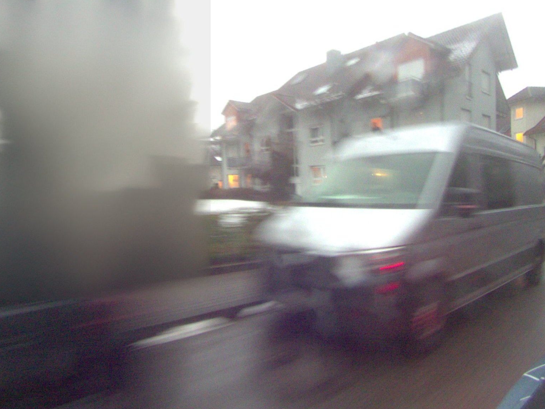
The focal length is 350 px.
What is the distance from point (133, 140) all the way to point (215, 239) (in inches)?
200

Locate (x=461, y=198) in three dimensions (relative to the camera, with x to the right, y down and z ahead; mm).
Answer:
(1980, -67, 3813)

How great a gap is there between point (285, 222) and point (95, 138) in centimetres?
739

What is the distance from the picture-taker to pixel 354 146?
5220 millimetres

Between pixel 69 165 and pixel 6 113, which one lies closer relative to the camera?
pixel 6 113

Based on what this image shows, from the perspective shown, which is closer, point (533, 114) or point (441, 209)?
point (441, 209)

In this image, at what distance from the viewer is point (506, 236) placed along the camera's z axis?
5014 mm

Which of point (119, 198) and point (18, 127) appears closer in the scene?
point (18, 127)

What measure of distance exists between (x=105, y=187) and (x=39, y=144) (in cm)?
186

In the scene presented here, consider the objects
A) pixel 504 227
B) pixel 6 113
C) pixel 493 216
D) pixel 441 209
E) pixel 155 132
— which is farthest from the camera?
pixel 155 132

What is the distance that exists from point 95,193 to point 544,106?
4910cm

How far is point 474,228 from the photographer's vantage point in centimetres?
436

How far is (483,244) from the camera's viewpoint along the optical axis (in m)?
4.40

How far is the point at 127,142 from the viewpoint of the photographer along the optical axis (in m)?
9.87

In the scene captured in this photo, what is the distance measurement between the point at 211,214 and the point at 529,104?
47242mm

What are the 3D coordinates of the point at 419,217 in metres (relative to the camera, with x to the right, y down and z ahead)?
(1.43, 0.12, 3.52)

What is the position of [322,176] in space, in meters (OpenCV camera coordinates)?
(0.73, -0.39, 5.20)

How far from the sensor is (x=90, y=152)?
30.4ft

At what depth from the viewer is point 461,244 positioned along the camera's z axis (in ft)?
12.9

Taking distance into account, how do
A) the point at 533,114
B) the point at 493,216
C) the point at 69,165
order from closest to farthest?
the point at 493,216 < the point at 69,165 < the point at 533,114

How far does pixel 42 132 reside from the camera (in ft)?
27.9

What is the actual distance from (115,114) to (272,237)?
7747mm

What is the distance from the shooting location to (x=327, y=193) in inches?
194
